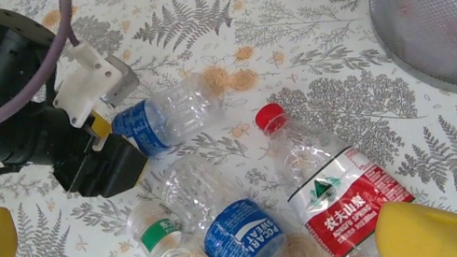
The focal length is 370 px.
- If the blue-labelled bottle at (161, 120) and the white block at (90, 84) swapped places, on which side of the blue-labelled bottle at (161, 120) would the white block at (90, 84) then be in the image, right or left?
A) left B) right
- B
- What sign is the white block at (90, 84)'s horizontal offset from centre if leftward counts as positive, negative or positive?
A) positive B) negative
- A
